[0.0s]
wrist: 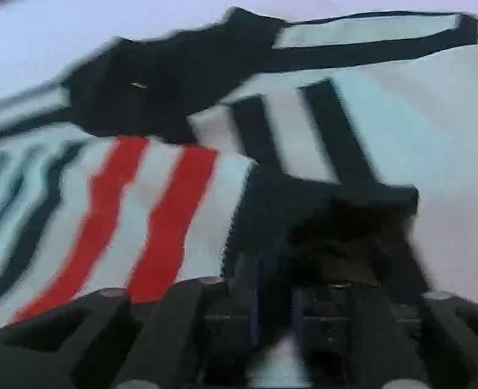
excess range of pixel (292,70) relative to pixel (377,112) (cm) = 5.3
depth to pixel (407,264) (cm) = 15.2
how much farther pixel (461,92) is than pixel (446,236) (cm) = 3.7
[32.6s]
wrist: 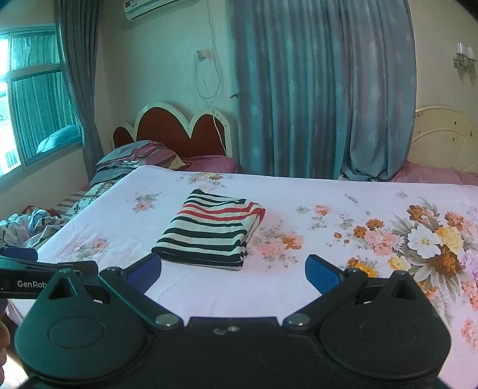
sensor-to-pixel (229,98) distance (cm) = 178.2
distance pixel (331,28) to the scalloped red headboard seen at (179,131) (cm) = 165.7
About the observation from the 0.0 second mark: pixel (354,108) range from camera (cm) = 21.1
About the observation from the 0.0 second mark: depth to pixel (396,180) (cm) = 17.9
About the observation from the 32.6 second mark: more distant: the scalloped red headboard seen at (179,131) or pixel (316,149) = scalloped red headboard seen at (179,131)
